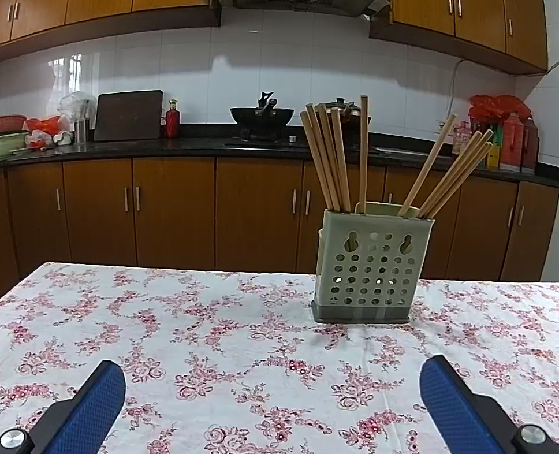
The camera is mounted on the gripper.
The estimated depth of the point at x=154, y=380 from the camera is 30 centimeters.
The point at x=182, y=127 is at a depth of 199 centimeters.
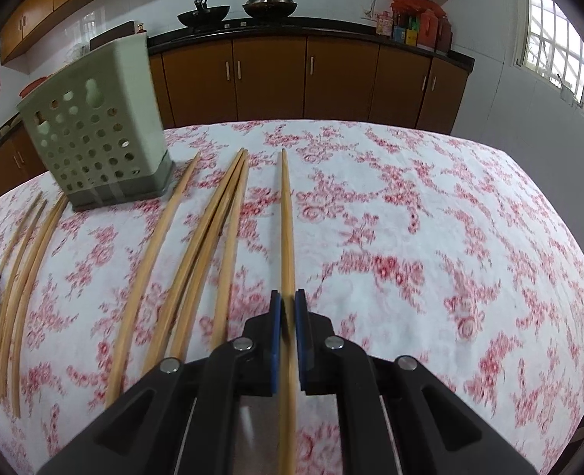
The estimated depth of the point at x=290, y=45 from the camera is 92 centimeters.
The point at x=112, y=335 is at a depth of 11 centimeters.
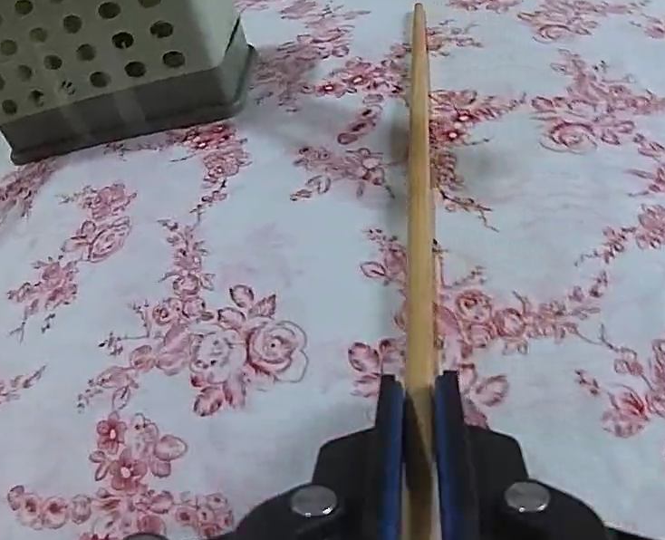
The estimated depth of the point at x=263, y=245 from the camera is 17 centimeters.
The point at x=160, y=59 is at a depth of 20 centimeters.
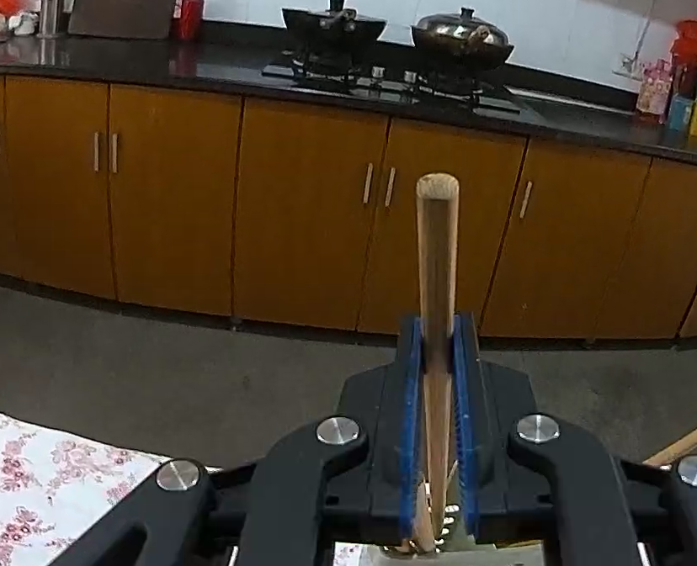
The estimated depth of the point at x=619, y=356 from the camera is 167 centimeters.
The point at x=360, y=285 is at a depth of 151 centimeters.
